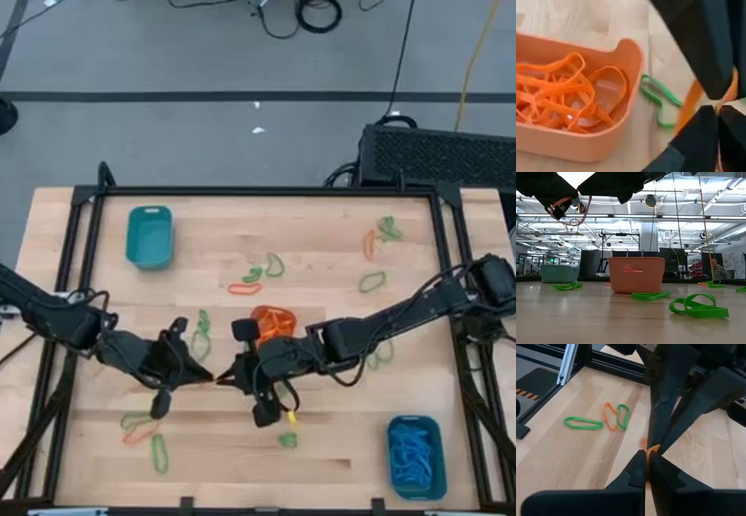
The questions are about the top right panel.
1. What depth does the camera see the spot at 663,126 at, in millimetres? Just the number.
281
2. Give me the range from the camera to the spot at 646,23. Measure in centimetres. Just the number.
37.2
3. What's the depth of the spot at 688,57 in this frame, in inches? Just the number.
4.5
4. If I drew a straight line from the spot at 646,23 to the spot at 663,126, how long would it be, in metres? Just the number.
0.145
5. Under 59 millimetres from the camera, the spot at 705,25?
no
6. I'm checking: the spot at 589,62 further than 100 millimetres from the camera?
yes
